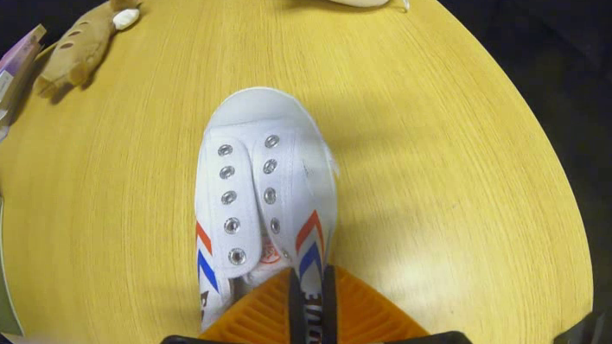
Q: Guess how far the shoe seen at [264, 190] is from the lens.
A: Approximately 15.4cm.
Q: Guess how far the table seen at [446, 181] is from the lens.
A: Approximately 18.0cm.
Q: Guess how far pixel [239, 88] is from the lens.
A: Approximately 24.0cm.
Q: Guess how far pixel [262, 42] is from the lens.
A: Approximately 26.7cm.
